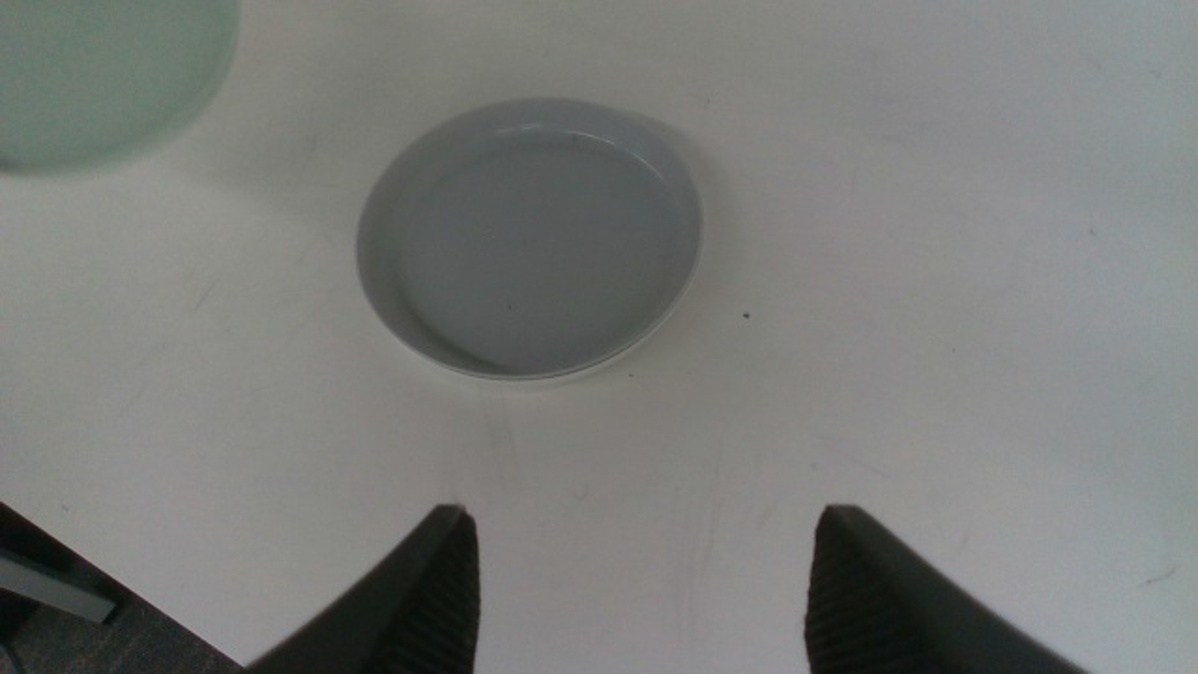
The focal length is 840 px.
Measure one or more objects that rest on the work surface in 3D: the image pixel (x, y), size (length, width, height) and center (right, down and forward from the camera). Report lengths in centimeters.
1. gray round tray: [530, 238]; [17.8, 17.5, 2.1]; [-3.6, -5.8, 46.3] cm

